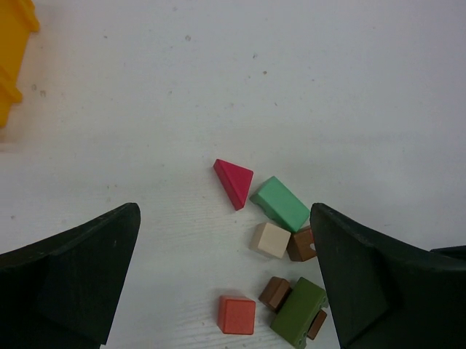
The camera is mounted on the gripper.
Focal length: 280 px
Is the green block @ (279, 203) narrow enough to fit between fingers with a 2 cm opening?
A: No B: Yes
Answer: A
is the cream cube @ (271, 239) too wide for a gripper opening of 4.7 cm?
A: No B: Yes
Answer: A
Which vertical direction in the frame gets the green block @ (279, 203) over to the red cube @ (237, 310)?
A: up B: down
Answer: B
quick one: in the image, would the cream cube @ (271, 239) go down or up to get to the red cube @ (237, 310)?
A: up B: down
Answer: B
